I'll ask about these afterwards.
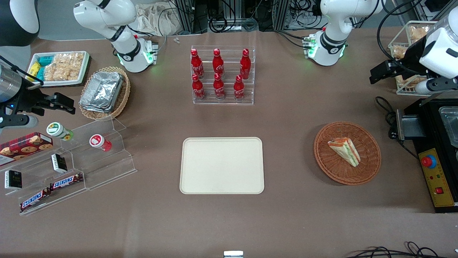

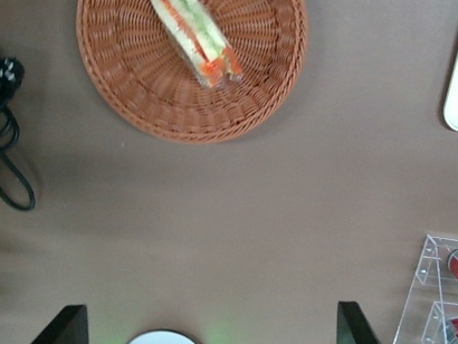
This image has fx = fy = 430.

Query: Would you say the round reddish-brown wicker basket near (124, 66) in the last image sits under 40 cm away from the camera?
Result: no
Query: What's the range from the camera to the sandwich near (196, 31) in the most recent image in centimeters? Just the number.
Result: 53.8
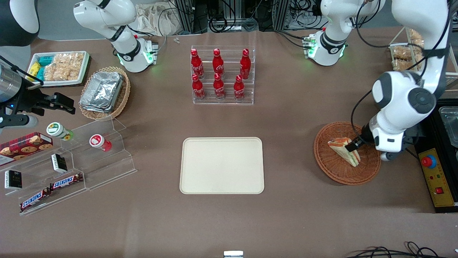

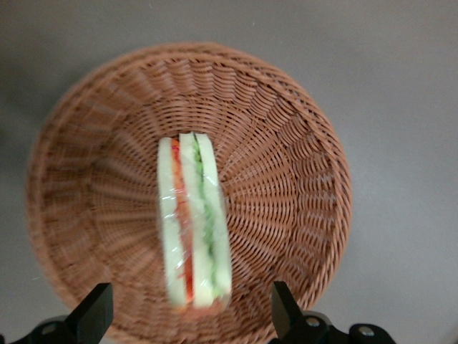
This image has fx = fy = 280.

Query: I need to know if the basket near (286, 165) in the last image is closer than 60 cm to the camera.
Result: yes
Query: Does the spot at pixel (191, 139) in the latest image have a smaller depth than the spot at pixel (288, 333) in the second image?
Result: yes
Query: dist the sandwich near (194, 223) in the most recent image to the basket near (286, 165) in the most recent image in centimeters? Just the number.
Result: 11.2
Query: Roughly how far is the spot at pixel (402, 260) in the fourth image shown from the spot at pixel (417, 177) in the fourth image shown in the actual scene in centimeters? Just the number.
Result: 9.8
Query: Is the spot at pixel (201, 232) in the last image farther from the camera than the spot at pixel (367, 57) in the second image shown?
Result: no
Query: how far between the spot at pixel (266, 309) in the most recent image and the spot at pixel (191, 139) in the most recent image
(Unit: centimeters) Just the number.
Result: 18.1
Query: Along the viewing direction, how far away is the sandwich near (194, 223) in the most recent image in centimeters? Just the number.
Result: 22.4
